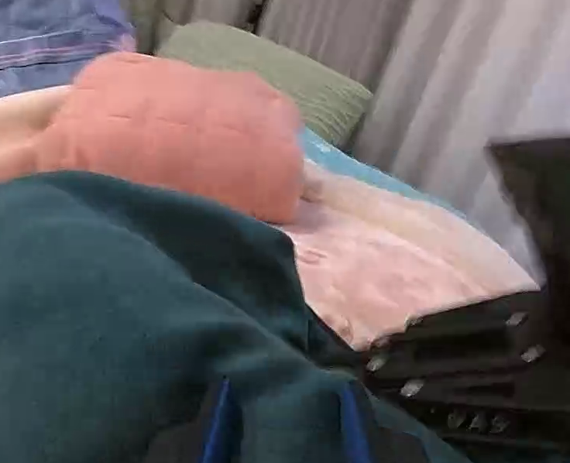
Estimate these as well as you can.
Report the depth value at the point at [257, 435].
Somewhere near 101 millimetres.

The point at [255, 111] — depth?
It's roughly 494 millimetres from the lens.

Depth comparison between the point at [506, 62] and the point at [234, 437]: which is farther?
My answer is the point at [506, 62].

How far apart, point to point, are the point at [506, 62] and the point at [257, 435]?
I get 1070 millimetres.

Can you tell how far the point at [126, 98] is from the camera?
Around 462 millimetres.

